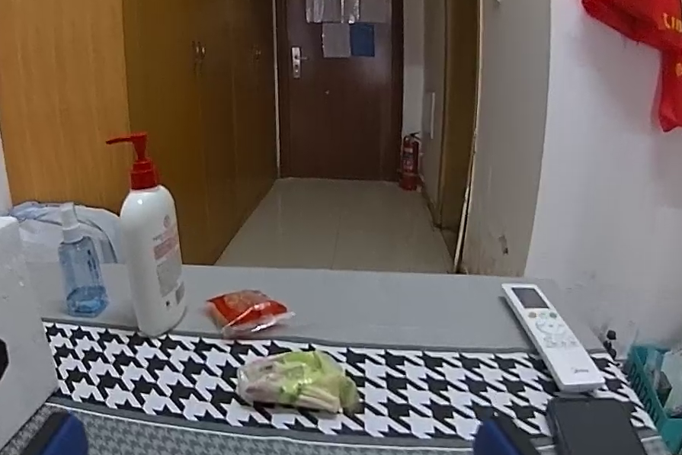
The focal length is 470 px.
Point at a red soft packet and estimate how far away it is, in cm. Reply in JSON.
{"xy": [249, 315], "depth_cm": 45.3}
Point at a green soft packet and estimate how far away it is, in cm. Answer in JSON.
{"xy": [299, 382], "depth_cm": 35.4}
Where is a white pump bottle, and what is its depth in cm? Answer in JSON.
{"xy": [152, 252], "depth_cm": 42.7}
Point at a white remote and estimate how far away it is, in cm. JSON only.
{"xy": [554, 336], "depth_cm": 39.8}
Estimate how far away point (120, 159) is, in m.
1.484
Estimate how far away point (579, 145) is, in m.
1.090
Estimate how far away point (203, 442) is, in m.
0.332
